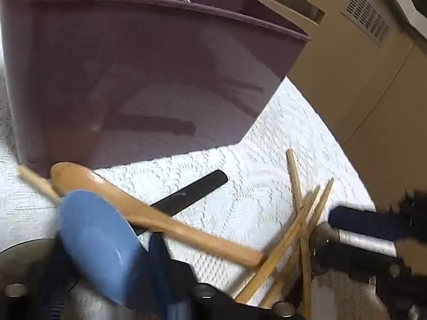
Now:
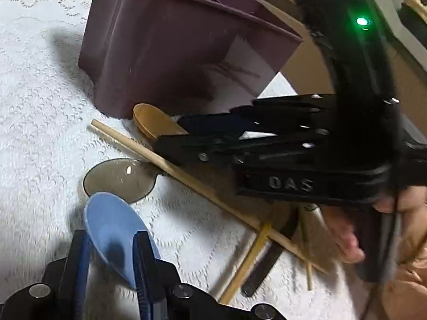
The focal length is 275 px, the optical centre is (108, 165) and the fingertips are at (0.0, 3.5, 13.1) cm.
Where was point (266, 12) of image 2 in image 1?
[259, 7]
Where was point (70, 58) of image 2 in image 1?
[3, 97]
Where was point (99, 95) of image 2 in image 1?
[19, 148]
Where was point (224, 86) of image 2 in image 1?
[216, 110]
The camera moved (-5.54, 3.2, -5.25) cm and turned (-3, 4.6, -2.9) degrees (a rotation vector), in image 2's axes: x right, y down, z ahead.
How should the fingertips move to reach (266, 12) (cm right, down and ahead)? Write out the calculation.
Match in image 1: (259, 7)
Lens distortion: too large to triangulate
Depth by eye ≈ 21.8 cm
Right of the camera ≈ 16.4 cm
Down from the camera ≈ -16.0 cm
Offset = (right, down, depth) − fingertips = (16.4, -16.0, 21.8) − (0.0, 3.5, 13.1) = (16.4, -19.5, 8.7) cm
Between the fingers? no
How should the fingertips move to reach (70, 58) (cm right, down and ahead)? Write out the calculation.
Match in image 1: (3, 97)
Lens distortion: noticeable, but triangulation still works here
Corrected for the turn = (3, 97) rotated by (3, -4.6, 2.9) degrees = (-21, 73)
Parallax in x = -21 − 70 = -91 px
Pixels from centre = -21 − 108 = -129 px
Depth = (focal length × move right − pixels from centre × move ahead) ÷ parallax = (275 × (-5.54) − (-129) × (-5.25)) ÷ (-91) = (-1523.5 − 677.25) ÷ (-91) = -2200.75 ÷ (-91) = 24.2 cm
Right of the camera ≈ -3.5 cm
Down from the camera ≈ -10.1 cm
Offset = (right, down, depth) − fingertips = (-3.5, -10.1, 24.2) − (0.0, 3.5, 13.1) = (-3.5, -13.6, 11.1) cm
Between the fingers? no
